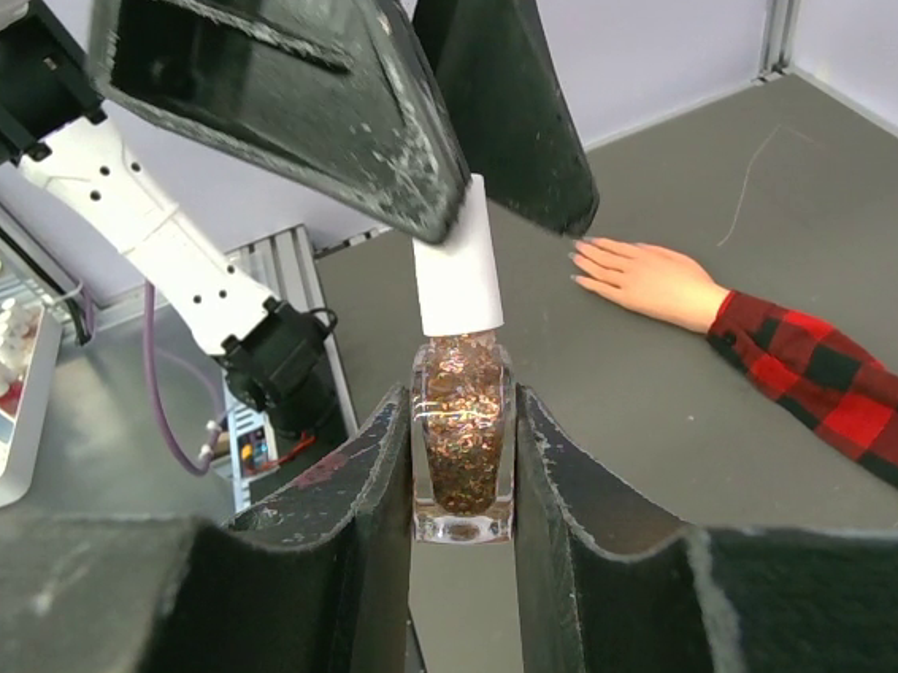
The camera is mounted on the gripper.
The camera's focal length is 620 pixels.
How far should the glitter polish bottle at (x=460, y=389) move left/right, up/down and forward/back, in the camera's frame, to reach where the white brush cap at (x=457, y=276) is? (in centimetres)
Left by 0.1 centimeters, then up by 2.1 centimeters, then back by 0.0 centimeters.
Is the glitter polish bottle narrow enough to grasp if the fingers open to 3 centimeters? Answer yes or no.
Yes.
